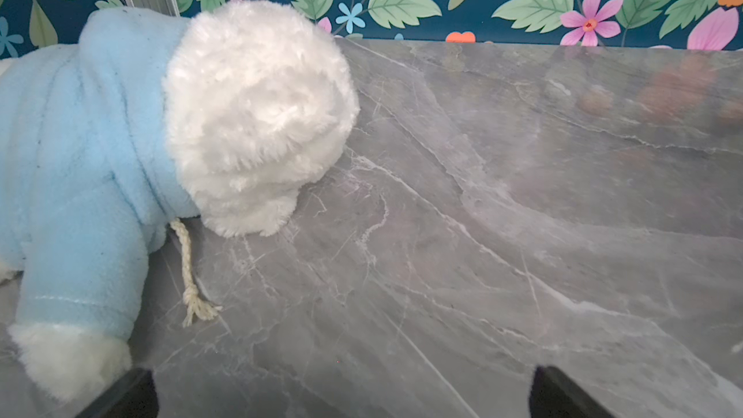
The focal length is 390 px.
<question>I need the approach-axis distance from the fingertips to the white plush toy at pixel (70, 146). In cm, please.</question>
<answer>Around 8.8 centimetres to go.</answer>
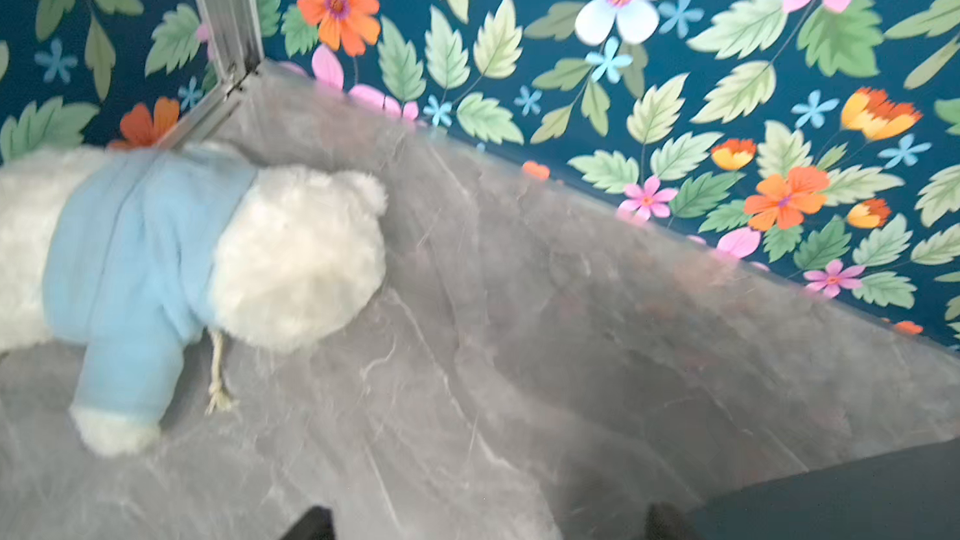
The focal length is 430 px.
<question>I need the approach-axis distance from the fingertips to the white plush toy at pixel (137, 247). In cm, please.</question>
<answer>Around 15.1 centimetres to go.</answer>
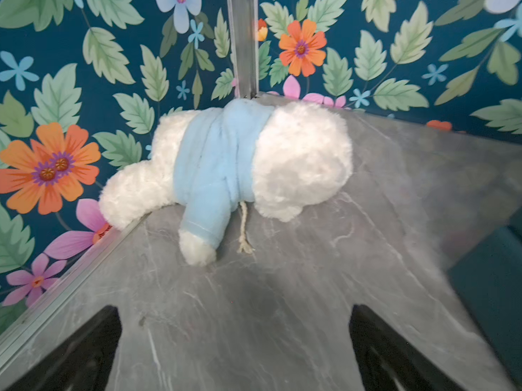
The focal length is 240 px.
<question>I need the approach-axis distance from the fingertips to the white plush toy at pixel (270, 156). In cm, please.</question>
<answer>Around 13.2 centimetres to go.</answer>
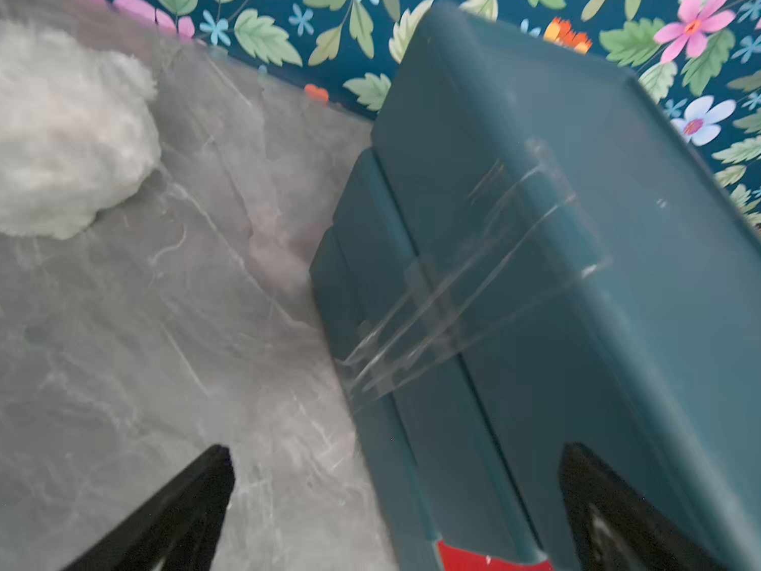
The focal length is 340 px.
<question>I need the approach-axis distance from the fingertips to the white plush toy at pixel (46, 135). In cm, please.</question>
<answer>Around 11.7 centimetres to go.</answer>
